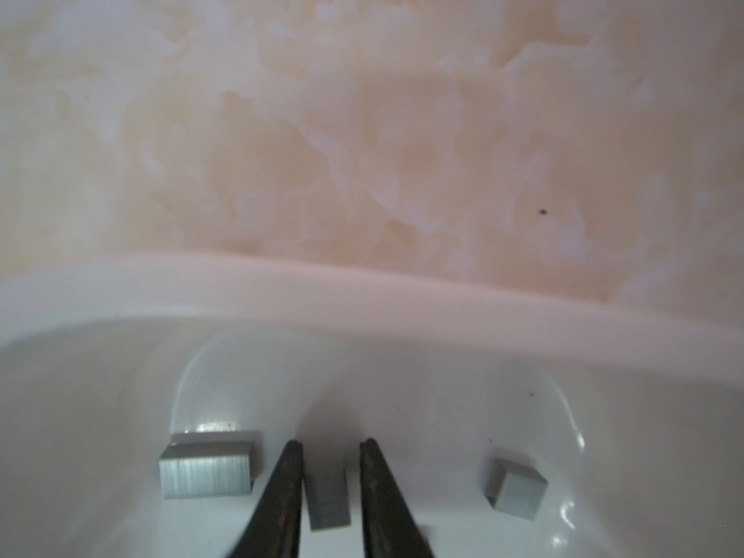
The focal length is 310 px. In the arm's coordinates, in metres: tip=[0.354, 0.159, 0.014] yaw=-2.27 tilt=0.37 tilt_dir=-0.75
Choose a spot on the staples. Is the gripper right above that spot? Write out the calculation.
Staples: at (327, 502)
Where the gripper would land: (327, 452)
Error right in the picture ≈ 0.001 m
Error up in the picture ≈ -0.015 m
Picture right, in the arm's axes = (cos(yaw), sin(yaw)) = (cos(-2.27), sin(-2.27)) = (-0.644, -0.765)
Picture up, in the arm's axes = (-sin(yaw), cos(yaw)) = (0.765, -0.644)
Move = error right * picture right + error up * picture up = 0.001 * (-0.644, -0.765) + (-0.015) * (0.765, -0.644) = (-0.012, 0.009) m
New position = tip + move = (0.354, 0.159) + (-0.012, 0.009) = (0.342, 0.168) m
Distance to move = sqrt((-0.012)^2 + 0.009^2) = 0.015 m
Lined up (within 0.02 m)? 0.015 < 0.02, so yes
